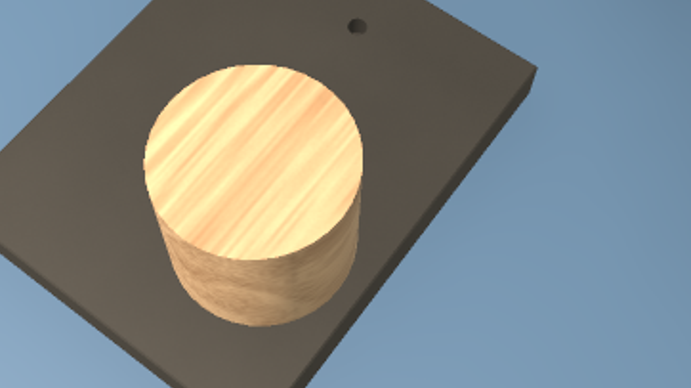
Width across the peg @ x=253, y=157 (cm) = 4.7
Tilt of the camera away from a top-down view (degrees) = 25
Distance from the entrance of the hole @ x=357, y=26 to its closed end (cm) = 0.7
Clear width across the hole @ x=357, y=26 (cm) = 0.6
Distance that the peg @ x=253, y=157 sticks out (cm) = 4.3
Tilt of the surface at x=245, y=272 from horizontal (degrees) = 90
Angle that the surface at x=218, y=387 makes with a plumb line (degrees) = 90
